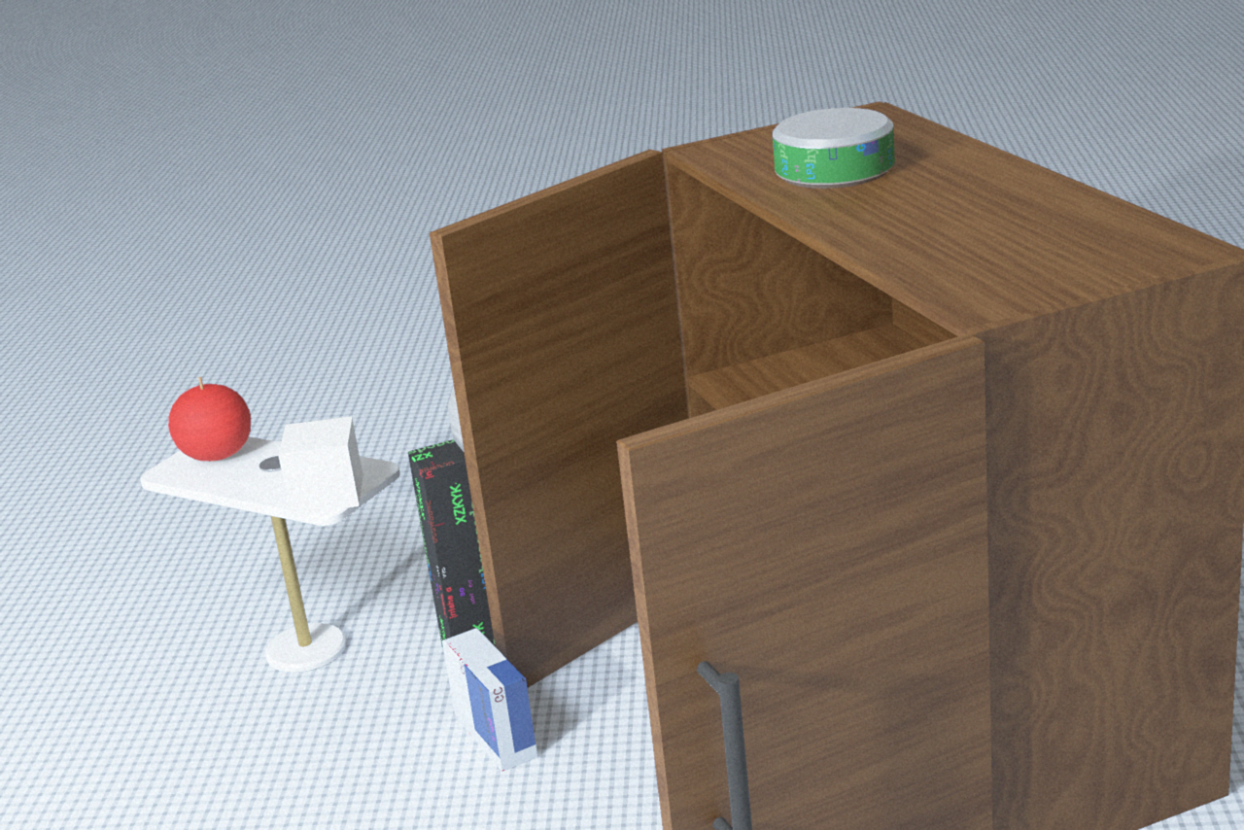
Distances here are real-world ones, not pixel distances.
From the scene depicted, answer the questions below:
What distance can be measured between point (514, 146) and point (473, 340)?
1.58m

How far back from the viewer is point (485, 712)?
1270 millimetres

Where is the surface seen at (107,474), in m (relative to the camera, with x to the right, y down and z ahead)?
(-0.540, 0.063, 1.815)

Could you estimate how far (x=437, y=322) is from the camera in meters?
2.11

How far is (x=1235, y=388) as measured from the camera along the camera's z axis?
3.395ft

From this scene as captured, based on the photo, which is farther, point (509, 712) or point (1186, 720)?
point (509, 712)

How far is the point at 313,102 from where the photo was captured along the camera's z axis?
3.17 meters

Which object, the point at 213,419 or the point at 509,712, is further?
the point at 213,419

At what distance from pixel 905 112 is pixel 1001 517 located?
45.6 centimetres

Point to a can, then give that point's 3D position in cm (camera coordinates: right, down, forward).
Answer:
(834, 148), at (14.5, -18.3, 118.4)

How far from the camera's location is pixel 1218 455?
1050 mm

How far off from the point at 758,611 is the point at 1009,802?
26.8 centimetres

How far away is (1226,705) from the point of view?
1.13 metres

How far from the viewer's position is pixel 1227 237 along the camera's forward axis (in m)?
2.09

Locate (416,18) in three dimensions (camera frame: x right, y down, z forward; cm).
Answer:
(-44.6, -86.0, 375.3)

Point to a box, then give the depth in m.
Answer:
(450, 539), 1.359 m

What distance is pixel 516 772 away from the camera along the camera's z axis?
4.183 feet

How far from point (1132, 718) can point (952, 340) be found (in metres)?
0.32

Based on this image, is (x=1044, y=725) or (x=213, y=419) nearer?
(x=1044, y=725)
